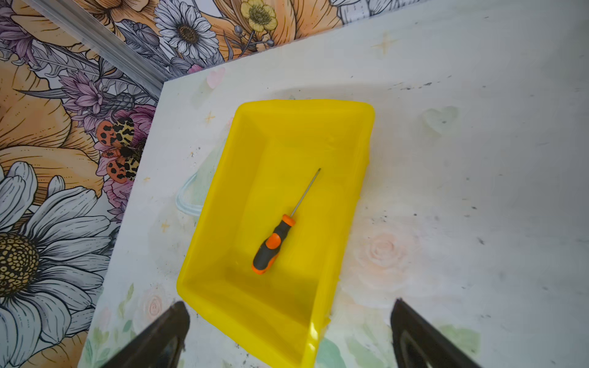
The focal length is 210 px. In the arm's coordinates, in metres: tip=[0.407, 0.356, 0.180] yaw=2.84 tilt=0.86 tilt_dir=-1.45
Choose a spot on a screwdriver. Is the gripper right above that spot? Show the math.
Screwdriver: pixel (272, 245)
Going straight down, the gripper lands at: (349, 279)
Gap right in the picture ≈ -0.087 m
Gap up in the picture ≈ 0.037 m
Picture right, in the arm's axes = (cos(yaw), sin(yaw)) = (cos(2.84), sin(2.84)) = (-0.955, 0.297)
Picture up, in the arm's axes = (-sin(yaw), cos(yaw)) = (-0.297, -0.955)
Move = gap right × picture right + gap up × picture up = -0.087 × (-0.955, 0.297) + 0.037 × (-0.297, -0.955) = (0.072, -0.061) m
Target = tip + move = (0.407, 0.356) + (0.072, -0.061) = (0.479, 0.295) m
Distance to move = √(0.072² + (-0.061)²) = 0.094 m
Lined up (within 0.02 m)? 0.094 ≥ 0.02, so no
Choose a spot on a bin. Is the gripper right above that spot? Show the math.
Bin: pixel (287, 143)
Going straight down, the gripper lands at: (349, 279)
Gap right in the picture ≈ -0.072 m
Gap up in the picture ≈ 0.174 m
Picture right, in the arm's axes = (cos(yaw), sin(yaw)) = (cos(2.84), sin(2.84)) = (-0.955, 0.297)
Picture up, in the arm's axes = (-sin(yaw), cos(yaw)) = (-0.297, -0.955)
Move = gap right × picture right + gap up × picture up = -0.072 × (-0.955, 0.297) + 0.174 × (-0.297, -0.955) = (0.017, -0.188) m
Target = tip + move = (0.407, 0.356) + (0.017, -0.188) = (0.424, 0.168) m
Distance to move = √(0.017² + (-0.188)²) = 0.189 m
Lined up (within 0.02 m)? 0.189 ≥ 0.02, so no
